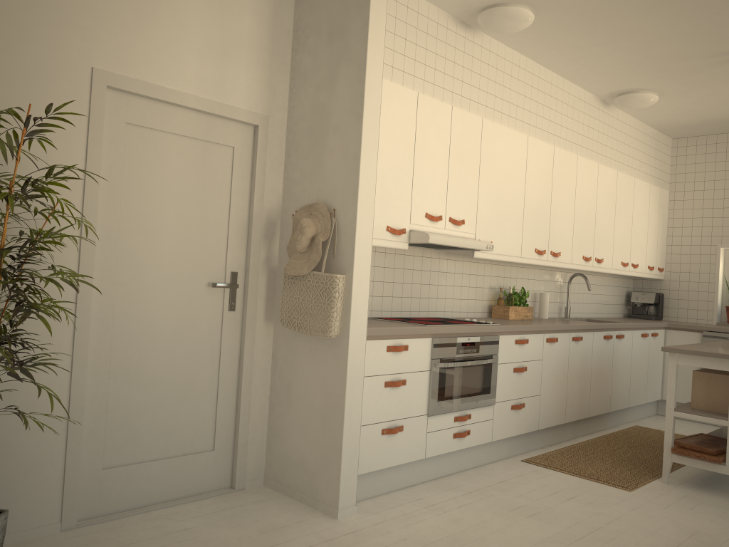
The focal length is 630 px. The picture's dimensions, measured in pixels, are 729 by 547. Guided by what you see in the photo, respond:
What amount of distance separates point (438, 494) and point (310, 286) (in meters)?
1.40

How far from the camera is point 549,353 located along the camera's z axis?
15.2 feet

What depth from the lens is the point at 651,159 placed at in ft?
21.2

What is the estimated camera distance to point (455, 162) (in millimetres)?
4107

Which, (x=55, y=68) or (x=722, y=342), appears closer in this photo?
(x=55, y=68)

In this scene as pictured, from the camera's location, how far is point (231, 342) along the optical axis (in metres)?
3.37

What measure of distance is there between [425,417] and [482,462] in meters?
0.80

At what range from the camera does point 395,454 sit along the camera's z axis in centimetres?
345

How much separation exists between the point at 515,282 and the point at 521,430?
1.38 meters

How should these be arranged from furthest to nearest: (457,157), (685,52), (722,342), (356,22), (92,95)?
(722,342) > (685,52) > (457,157) > (356,22) > (92,95)

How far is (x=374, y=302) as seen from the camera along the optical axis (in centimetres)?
410

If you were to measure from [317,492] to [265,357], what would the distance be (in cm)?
77

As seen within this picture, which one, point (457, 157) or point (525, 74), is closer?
point (457, 157)

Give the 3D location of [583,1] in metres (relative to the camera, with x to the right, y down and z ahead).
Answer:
(1.30, -1.58, 3.74)

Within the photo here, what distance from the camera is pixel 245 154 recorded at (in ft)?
11.1

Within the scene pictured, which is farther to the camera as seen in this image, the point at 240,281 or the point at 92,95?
the point at 240,281

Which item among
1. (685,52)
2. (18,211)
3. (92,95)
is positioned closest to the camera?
(18,211)

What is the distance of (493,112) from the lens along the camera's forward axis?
4.42 m

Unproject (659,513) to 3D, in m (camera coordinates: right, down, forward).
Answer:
(1.61, 1.34, 3.45)

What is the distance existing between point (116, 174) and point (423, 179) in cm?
181

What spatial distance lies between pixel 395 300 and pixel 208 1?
6.99 feet

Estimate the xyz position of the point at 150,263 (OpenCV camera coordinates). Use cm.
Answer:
(-103, -2, 304)

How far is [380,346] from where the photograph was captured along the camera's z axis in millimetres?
3333
